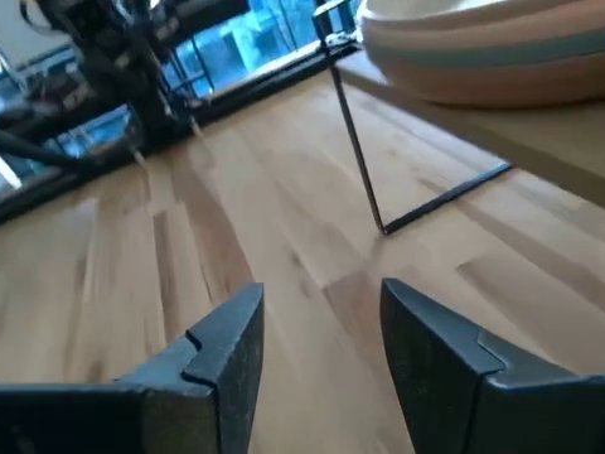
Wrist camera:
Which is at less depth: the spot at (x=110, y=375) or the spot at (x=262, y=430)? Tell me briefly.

The spot at (x=262, y=430) is closer.

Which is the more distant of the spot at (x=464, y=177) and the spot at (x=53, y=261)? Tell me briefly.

The spot at (x=53, y=261) is the farther one.

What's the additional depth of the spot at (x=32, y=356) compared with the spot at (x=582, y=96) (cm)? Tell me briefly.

About 22.5 cm further away.

